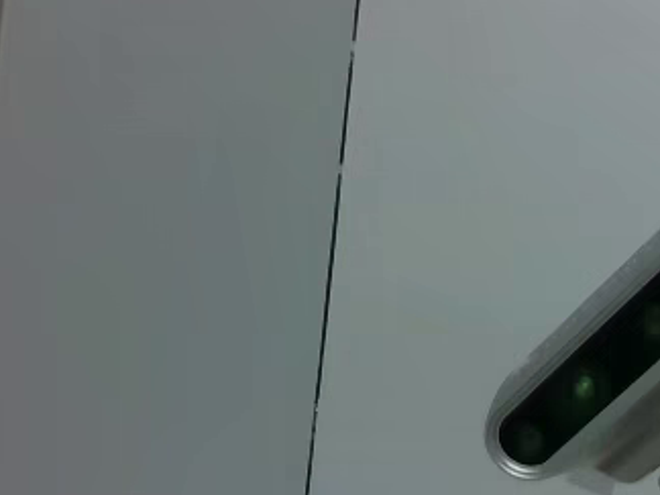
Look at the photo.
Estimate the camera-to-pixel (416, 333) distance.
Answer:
85.2 cm
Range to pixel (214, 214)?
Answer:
69.8 cm
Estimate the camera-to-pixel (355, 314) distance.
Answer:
86.7 cm
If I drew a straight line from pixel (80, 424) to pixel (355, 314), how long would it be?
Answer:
31.9 cm
